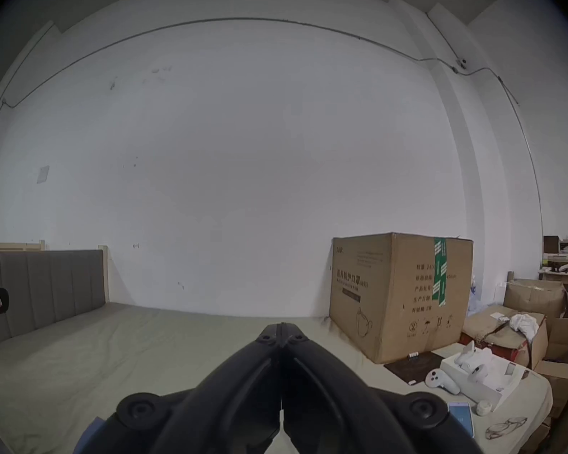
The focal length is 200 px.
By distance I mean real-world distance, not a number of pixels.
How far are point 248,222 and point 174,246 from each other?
47.9 centimetres

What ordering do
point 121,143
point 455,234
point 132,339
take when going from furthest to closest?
point 455,234 > point 121,143 > point 132,339

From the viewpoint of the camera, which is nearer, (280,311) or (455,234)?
(280,311)

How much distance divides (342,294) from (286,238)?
1.517ft

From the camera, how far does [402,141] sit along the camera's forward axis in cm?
139.7

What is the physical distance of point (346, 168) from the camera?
4.290 ft

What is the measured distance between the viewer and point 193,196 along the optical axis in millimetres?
1164

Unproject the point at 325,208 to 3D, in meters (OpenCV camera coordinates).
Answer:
(0.264, -0.118, 1.265)

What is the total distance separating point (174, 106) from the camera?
1191mm

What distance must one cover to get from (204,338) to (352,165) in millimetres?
1347

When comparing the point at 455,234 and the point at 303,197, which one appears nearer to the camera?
the point at 303,197

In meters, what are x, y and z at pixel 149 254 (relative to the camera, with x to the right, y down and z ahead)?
(-0.847, 0.160, 1.093)

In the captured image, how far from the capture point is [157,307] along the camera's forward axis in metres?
1.064

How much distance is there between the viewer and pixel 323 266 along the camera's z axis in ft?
4.049

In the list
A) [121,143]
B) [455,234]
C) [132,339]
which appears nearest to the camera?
[132,339]

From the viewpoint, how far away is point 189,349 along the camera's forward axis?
0.643 m

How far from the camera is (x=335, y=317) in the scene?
3.552 ft

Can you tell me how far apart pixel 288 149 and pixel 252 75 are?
2.352 feet

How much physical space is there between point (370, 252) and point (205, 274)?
0.916 m

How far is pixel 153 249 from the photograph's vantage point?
1.100 meters

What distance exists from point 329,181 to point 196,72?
1373mm

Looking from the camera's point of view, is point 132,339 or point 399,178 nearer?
point 132,339

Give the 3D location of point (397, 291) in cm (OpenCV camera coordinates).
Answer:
(40.6, 22.2, 63.2)
